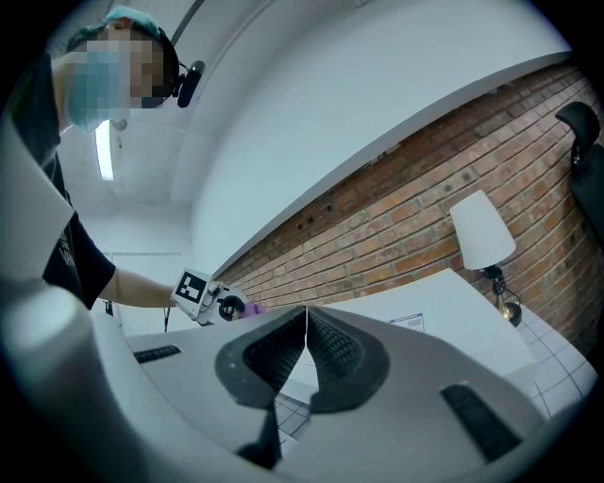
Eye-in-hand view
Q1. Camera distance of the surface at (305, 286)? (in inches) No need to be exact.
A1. 29 in

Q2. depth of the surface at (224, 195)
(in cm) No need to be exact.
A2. 115 cm

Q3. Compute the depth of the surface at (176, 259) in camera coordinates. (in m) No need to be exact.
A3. 1.91 m

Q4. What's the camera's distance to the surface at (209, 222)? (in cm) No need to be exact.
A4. 141 cm

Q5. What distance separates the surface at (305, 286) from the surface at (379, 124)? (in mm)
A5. 776 mm

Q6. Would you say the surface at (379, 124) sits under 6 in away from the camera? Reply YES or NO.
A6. NO

